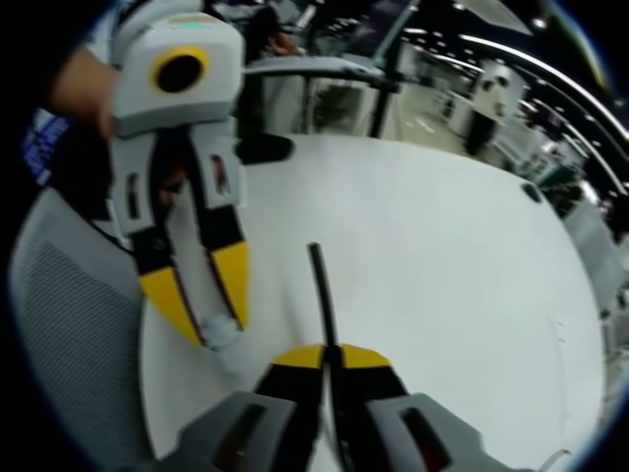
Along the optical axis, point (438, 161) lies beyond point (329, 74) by 110 millimeters.
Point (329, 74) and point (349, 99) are 1794 millimeters apart.
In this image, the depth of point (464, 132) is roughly 2822 millimeters.
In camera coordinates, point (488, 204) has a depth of 323 millimeters.
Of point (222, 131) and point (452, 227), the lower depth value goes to point (222, 131).
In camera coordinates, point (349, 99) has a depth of 1660 millimeters.
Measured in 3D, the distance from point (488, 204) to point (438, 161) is 144 millimeters.
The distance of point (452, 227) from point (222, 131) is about 297 millimeters.
